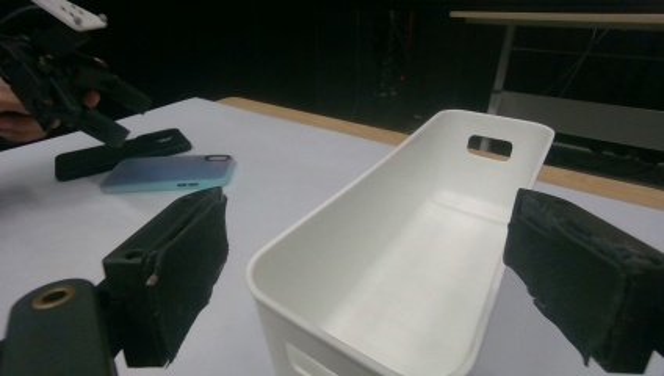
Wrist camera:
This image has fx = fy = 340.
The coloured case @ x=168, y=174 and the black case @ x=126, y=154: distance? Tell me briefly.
About 10.1 centimetres apart.
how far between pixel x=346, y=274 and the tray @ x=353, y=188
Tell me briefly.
Roughly 6.8 centimetres.
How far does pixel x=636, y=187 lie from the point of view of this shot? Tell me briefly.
Close to 41.7 centimetres.
